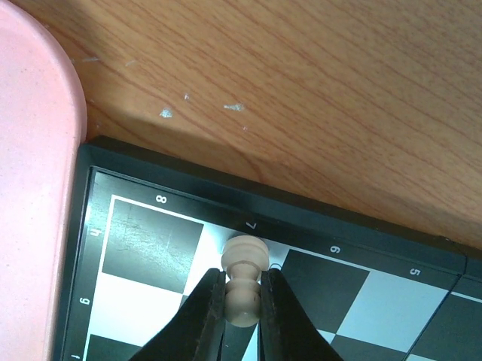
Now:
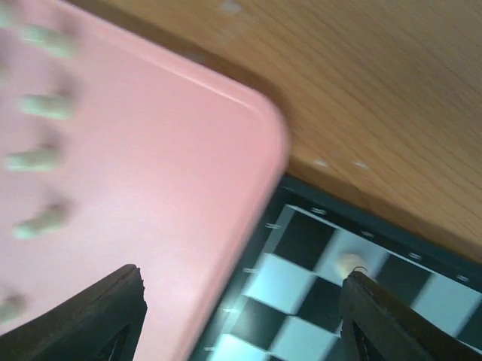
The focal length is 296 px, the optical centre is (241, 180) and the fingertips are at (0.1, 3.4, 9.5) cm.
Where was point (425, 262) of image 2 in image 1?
[357, 256]
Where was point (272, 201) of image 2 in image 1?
[74, 193]
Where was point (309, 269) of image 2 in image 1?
[178, 291]
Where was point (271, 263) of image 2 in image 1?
[107, 288]
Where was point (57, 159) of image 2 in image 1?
out of view
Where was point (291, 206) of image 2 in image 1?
[117, 197]
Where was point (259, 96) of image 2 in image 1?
out of view
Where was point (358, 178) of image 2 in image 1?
[236, 131]
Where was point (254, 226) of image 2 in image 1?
[65, 236]
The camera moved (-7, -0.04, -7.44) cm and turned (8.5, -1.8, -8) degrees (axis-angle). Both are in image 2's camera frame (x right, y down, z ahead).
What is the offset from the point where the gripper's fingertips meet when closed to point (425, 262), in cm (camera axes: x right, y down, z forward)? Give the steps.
Match in image 1: (357, 256)
Lens distortion: small
With the camera's turn undone = (357, 256) rotated by (-8.5, 1.8, 8) degrees = (359, 324)
Disparity in x = 359 − 425 = -66 px
Pixels from centre = 359 − 241 = 118 px
Depth = (focal length × move right − pixels from centre × move ahead) ÷ disparity = (296 × (-7) − 118 × (-7.44)) ÷ (-66) = (-2072 − (-877.92)) ÷ (-66) = -1194.08 ÷ (-66) = 18.1 cm
Right of the camera ≈ 11.5 cm
Down from the camera ≈ 5.1 cm
From the fingertips = (right, down, depth) − fingertips = (11.5, 5.1, 18.1) − (0.1, 3.4, 9.5) = (11.4, 1.7, 8.6) cm
Between the fingers? no
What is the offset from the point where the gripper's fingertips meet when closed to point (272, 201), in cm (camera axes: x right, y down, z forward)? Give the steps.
Match in image 1: (74, 193)
Lens distortion: small
With the camera's turn undone = (74, 193) rotated by (-8.5, 1.8, 8) degrees = (81, 214)
Disparity in x = 81 − 272 = -191 px
Pixels from centre = 81 − 241 = -160 px
Depth = (focal length × move right − pixels from centre × move ahead) ÷ disparity = (296 × (-7) − (-160) × (-7.44)) ÷ (-191) = (-2072 − 1190.4) ÷ (-191) = -3262.4 ÷ (-191) = 17.1 cm
Right of the camera = (x − centre x) × depth ÷ focal length = (272 − 241) × 17.1 ÷ 296 = 1.8 cm
Down from the camera = (y − centre y) × depth ÷ focal length = (201 − 180) × 17.1 ÷ 296 = 1.2 cm
From the fingertips = (right, down, depth) − fingertips = (1.8, 1.2, 17.1) − (0.1, 3.4, 9.5) = (1.7, -2.2, 7.6) cm
Between the fingers? no
